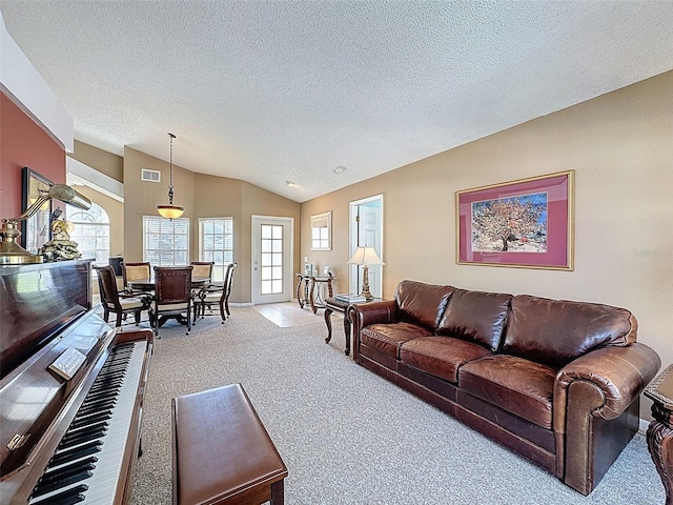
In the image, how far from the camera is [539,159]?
2840 mm

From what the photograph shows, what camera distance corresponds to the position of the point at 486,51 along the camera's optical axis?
2.18 m

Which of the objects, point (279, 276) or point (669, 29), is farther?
point (279, 276)

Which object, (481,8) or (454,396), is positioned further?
(454,396)

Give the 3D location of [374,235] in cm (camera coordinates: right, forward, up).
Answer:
(71, 567, 32)

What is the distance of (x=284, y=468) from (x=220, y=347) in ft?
10.6

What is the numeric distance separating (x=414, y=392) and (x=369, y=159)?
3175mm

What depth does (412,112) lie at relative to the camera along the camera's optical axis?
10.2ft

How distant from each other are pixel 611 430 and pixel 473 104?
2638mm

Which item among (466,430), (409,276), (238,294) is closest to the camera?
(466,430)

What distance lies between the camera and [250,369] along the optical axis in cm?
334

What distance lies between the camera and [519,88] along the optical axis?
2510 mm

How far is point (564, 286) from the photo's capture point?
8.80 feet

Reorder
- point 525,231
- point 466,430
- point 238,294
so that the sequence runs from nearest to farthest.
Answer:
point 466,430 < point 525,231 < point 238,294

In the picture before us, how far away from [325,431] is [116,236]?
27.7 ft

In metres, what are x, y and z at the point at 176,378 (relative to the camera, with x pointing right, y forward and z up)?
(-1.64, 3.12, -1.29)

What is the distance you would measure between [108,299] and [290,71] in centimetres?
422

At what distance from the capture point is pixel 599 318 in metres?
2.14

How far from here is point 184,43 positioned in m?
2.61

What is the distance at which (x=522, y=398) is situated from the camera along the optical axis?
1886mm

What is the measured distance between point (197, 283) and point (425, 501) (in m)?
4.54

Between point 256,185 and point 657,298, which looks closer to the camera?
point 657,298

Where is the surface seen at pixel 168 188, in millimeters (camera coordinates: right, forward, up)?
(-3660, 6652, 1388)
